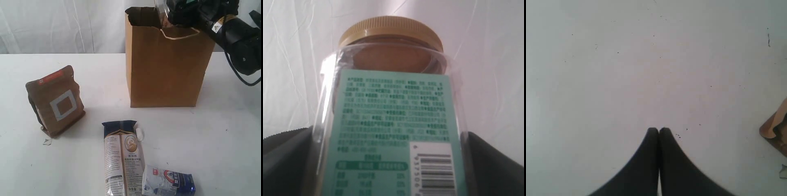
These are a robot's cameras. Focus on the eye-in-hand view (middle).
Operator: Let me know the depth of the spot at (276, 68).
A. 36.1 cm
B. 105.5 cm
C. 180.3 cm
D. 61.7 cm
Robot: D. 61.7 cm
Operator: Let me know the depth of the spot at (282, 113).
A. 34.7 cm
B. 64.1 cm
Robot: B. 64.1 cm
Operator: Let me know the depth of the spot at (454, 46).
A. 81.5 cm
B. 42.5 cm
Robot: B. 42.5 cm
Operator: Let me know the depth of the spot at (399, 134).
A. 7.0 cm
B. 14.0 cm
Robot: A. 7.0 cm
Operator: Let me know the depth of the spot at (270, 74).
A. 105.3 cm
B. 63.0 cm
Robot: B. 63.0 cm
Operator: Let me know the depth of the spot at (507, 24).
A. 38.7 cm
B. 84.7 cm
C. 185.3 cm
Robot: A. 38.7 cm
